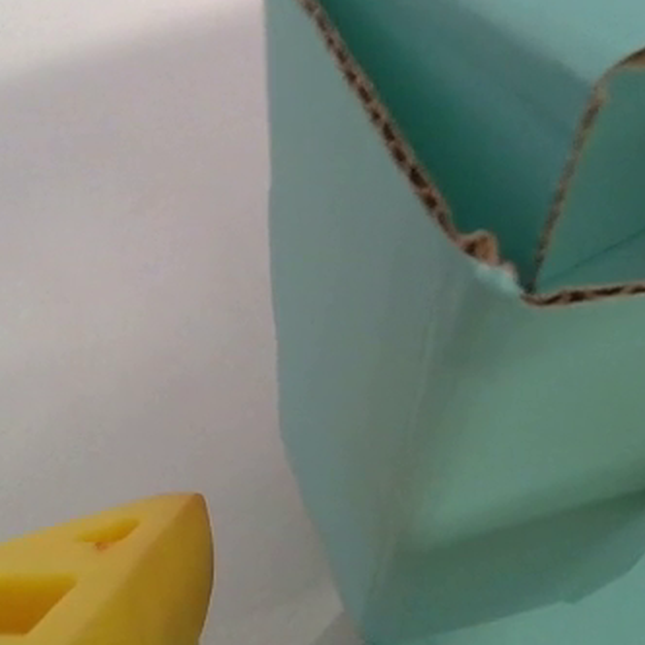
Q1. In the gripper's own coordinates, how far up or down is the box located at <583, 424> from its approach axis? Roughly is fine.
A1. up 1in

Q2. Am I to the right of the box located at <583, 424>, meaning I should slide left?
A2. no

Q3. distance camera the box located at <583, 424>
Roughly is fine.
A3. roughly 3in

